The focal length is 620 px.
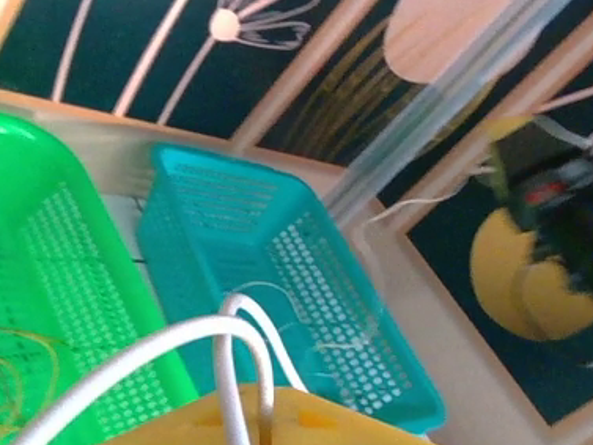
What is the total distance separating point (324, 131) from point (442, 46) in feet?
0.614

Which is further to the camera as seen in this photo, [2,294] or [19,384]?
[2,294]

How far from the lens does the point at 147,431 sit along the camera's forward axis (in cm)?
7.6

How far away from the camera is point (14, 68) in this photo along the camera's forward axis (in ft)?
1.691

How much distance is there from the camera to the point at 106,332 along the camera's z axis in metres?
0.494

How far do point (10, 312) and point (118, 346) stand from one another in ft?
0.349

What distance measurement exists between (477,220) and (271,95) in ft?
1.115

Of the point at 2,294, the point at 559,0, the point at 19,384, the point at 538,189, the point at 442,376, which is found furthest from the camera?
the point at 442,376

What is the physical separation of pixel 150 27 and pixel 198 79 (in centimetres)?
9.6

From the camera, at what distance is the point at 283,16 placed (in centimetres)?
63.1

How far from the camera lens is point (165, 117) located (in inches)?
25.96

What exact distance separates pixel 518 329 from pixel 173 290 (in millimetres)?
457

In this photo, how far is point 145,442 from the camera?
0.241 feet

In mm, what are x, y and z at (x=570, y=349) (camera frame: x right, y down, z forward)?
(328, 152, 782)

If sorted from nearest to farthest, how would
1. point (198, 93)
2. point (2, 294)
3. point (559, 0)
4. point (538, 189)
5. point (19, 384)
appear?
point (538, 189), point (19, 384), point (2, 294), point (198, 93), point (559, 0)

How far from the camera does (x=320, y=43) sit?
0.692 metres

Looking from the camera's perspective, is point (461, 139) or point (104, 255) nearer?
point (104, 255)

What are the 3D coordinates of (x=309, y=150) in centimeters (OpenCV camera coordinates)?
(1.6, -9.9, 85.2)

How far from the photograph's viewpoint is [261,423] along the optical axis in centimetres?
7.9

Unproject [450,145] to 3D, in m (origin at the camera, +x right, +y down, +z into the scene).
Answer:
(0.215, -0.109, 0.891)

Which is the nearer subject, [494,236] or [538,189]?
[538,189]

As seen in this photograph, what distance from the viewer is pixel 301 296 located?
785 mm

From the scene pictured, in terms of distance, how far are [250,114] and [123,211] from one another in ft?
0.616
